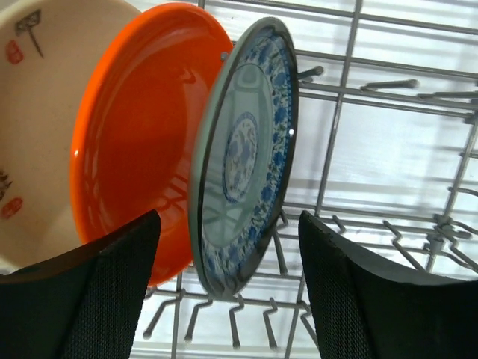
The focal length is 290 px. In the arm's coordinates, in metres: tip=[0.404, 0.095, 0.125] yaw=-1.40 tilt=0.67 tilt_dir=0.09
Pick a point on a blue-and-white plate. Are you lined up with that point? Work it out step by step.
Blue-and-white plate: pixel (243, 155)
Spot straight below the gripper: (226, 207)
Gap right in the picture ≈ 0.010 m
Gap up in the picture ≈ 0.027 m
Picture right, in the arm's axes = (cos(yaw), sin(yaw)) = (cos(-1.40), sin(-1.40)) = (0.170, -0.985)
Picture up, in the arm's axes = (-sin(yaw), cos(yaw)) = (0.985, 0.170)
Move = gap right × picture right + gap up × picture up = 0.010 × (0.170, -0.985) + 0.027 × (0.985, 0.170) = (0.028, -0.005) m
Target = tip + move = (0.404, 0.095) + (0.028, -0.005) = (0.432, 0.090) m
Length of the move = √(0.028² + (-0.005)²) = 0.028 m
Lined up (within 0.02 m)? 0.028 ≥ 0.02, so no
